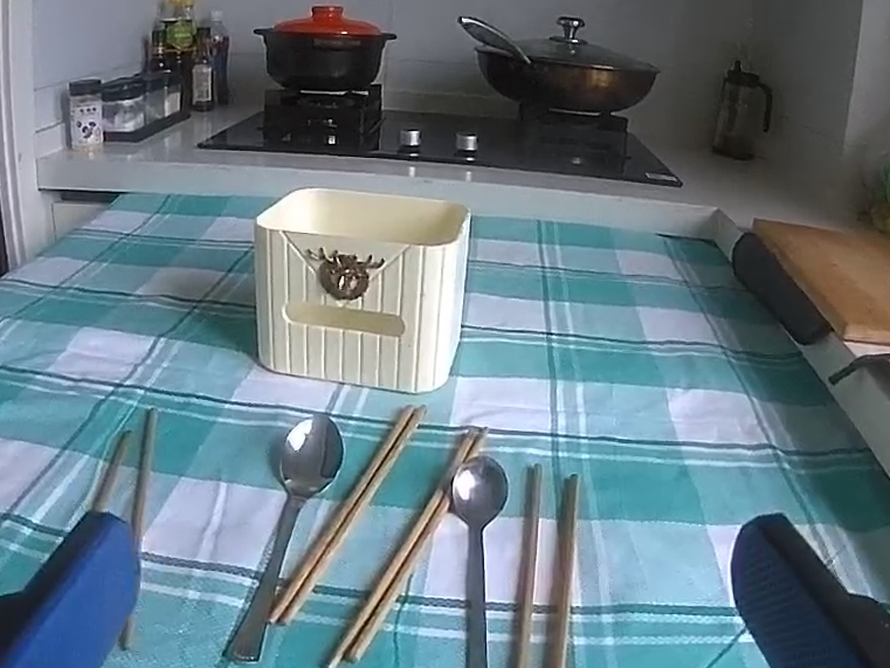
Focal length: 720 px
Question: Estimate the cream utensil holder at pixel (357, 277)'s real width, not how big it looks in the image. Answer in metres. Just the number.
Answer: 0.16

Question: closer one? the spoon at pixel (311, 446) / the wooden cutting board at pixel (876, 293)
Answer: spoon

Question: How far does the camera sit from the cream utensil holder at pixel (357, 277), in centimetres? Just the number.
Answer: 54

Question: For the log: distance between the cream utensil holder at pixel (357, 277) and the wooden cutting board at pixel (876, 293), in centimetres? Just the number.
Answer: 51

